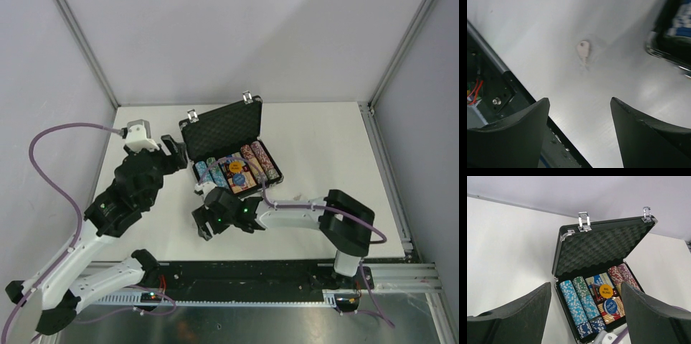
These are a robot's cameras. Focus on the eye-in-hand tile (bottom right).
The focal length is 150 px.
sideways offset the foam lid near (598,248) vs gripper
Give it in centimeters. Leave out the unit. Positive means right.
+3.3
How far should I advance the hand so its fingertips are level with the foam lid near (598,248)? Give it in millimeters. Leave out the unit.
245
